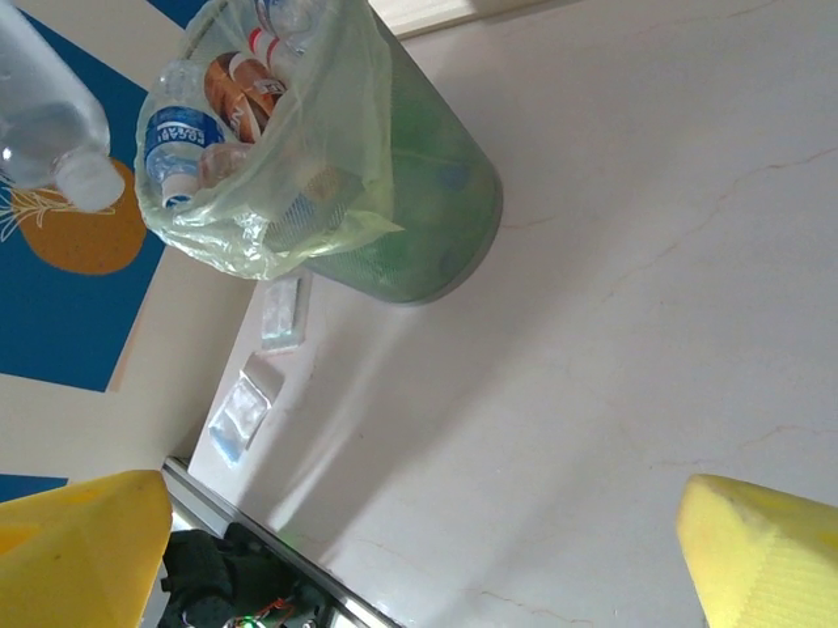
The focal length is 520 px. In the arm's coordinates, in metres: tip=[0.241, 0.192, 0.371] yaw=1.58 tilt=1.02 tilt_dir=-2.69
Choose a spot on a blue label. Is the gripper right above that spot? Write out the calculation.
Blue label: pixel (187, 124)
Going straight down, the gripper lands at: (711, 530)
Gap right in the image ≈ -0.285 m
Gap up in the image ≈ 0.305 m
Image right, in the arm's axes = (cos(yaw), sin(yaw)) = (cos(1.58), sin(1.58)) = (-0.009, 1.000)
Image up, in the arm's axes = (-sin(yaw), cos(yaw)) = (-1.000, -0.009)
Move = gap right × image right + gap up × image up = -0.285 × (-0.009, 1.000) + 0.305 × (-1.000, -0.009) = (-0.302, -0.288) m
Goal = tip + move = (0.241, 0.192) + (-0.302, -0.288) = (-0.061, -0.096) m
Length of the move = √((-0.302)² + (-0.288)²) = 0.417 m
Lined up (within 0.02 m)? 0.417 ≥ 0.02, so no
